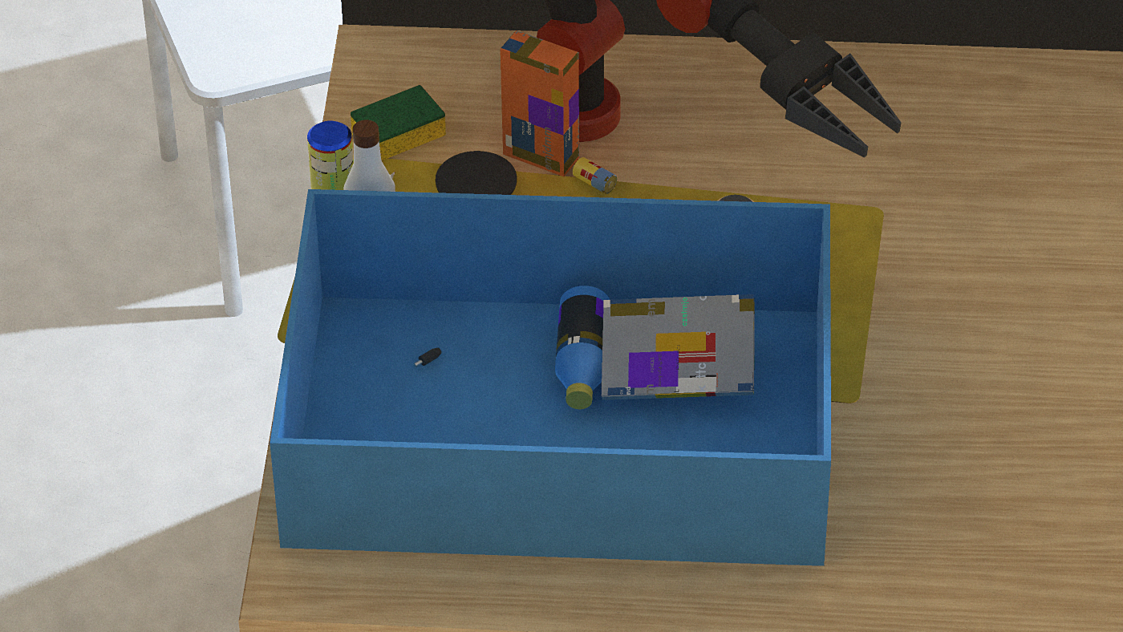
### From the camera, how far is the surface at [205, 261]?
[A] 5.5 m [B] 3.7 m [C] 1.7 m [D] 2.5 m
A

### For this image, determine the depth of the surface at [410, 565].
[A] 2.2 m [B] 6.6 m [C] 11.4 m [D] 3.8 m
D

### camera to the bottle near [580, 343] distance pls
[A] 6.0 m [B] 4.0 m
B

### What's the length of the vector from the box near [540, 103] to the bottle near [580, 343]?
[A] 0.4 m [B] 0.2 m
A

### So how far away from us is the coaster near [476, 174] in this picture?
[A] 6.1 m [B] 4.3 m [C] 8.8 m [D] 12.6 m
B

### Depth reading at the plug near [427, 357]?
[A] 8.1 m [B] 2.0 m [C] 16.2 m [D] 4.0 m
D

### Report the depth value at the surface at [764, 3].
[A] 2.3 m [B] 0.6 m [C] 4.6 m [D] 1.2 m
C

